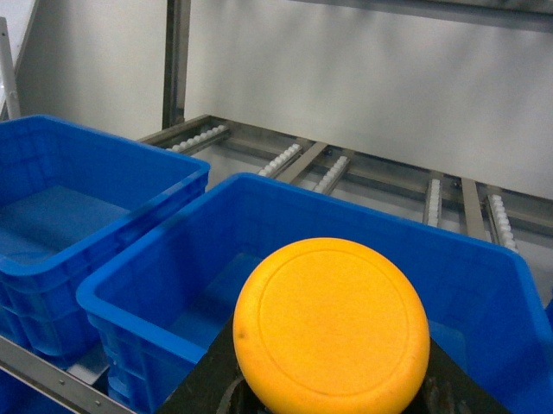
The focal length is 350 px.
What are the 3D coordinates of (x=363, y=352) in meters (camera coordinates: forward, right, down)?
(0.060, 0.014, 0.025)

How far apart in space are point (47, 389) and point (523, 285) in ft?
1.94

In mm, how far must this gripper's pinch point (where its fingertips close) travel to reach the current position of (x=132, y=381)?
323

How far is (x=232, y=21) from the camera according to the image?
3.653 feet

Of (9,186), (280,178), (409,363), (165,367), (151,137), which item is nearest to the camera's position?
(409,363)

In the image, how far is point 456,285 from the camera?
19.41 inches

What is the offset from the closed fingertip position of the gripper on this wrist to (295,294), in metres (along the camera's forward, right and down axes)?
(-0.036, -0.007, -0.007)

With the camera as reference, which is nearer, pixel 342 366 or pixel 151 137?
pixel 342 366

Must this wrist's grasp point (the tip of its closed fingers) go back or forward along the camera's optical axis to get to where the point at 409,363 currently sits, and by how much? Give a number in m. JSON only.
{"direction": "back", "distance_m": 0.041}

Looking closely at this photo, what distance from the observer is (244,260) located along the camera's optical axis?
60.4 centimetres

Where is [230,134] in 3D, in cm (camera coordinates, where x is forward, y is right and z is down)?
(124.7, -19.0, -28.1)

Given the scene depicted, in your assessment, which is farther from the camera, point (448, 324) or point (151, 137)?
point (151, 137)

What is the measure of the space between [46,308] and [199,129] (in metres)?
0.94

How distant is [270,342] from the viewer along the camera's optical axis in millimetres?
61

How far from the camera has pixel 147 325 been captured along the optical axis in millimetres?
287

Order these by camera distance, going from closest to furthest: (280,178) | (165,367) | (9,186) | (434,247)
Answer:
(165,367) → (434,247) → (9,186) → (280,178)

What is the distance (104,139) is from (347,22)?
2.472 ft

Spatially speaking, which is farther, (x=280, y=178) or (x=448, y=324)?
(x=280, y=178)

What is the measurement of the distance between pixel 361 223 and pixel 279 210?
130 mm

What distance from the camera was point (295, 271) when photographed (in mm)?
68

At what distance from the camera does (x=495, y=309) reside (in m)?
0.45

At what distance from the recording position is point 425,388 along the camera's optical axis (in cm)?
6.2

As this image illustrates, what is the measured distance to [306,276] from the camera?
6.7cm

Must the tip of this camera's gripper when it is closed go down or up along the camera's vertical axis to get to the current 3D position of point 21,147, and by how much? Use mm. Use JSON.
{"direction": "up", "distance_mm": 150}

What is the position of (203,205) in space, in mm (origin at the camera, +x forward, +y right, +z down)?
(467, -107, -8)

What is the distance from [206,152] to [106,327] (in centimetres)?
106.3
